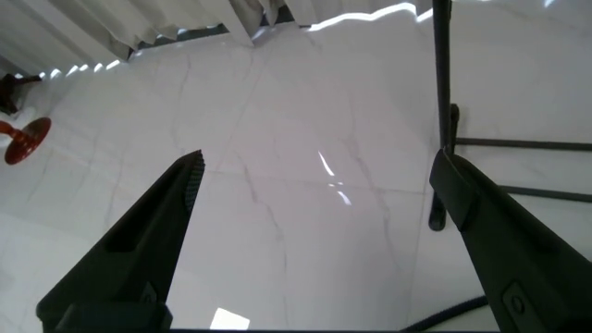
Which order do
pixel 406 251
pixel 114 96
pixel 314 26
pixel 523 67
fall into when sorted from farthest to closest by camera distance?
pixel 114 96, pixel 314 26, pixel 523 67, pixel 406 251

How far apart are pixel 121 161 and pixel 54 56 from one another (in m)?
1.47

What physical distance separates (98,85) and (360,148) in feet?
6.40

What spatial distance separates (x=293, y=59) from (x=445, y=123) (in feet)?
2.83

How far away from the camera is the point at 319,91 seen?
122.7 centimetres

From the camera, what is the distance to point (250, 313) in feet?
2.90

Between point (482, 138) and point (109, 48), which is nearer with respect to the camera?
point (482, 138)

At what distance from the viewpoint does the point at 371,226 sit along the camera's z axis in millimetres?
878

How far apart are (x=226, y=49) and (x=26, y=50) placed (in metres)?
1.80

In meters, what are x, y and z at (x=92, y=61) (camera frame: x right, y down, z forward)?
(-1.475, -0.792, 2.198)

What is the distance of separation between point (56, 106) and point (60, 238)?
49.28 inches

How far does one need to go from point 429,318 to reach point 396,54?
0.93 metres

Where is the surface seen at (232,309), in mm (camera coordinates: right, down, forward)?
(-182, 428, 910)

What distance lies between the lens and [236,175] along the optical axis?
1.17 m

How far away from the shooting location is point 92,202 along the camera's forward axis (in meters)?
1.44

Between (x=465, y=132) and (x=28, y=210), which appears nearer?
(x=465, y=132)

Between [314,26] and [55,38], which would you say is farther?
[55,38]

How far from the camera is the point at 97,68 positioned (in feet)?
7.25

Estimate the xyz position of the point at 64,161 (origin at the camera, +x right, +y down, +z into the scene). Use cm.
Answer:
(-133.0, -4.2, 173.5)

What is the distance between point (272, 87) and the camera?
134.4cm

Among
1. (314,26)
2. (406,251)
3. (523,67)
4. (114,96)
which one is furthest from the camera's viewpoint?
(114,96)

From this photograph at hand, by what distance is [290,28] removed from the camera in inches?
59.44

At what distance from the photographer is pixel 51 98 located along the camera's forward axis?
7.459ft
